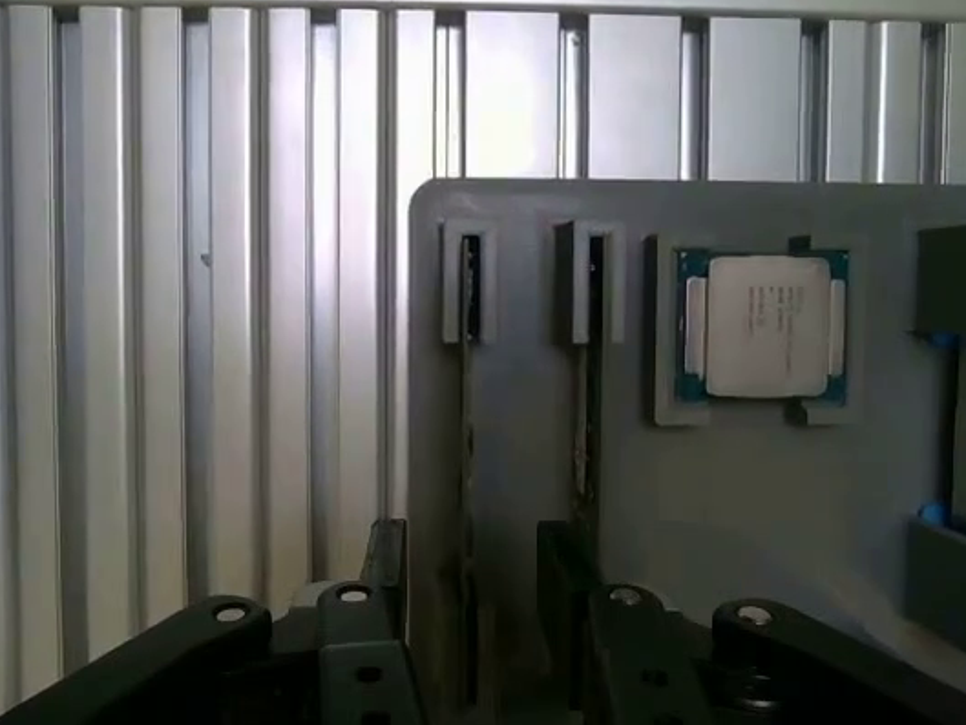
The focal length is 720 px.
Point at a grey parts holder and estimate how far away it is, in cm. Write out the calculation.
Position in the image: (755, 503)
Edge pixels: (411, 453), (941, 453)
Apparent span = 941 − 411 = 530 px
Actual span ≈ 17.2 cm
Depth = focal length × actual span / apparent span = 720 × 17.2 / 530 = 23.4 cm
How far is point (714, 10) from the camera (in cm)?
23.1
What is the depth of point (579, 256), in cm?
20.2
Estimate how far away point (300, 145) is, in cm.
22.9
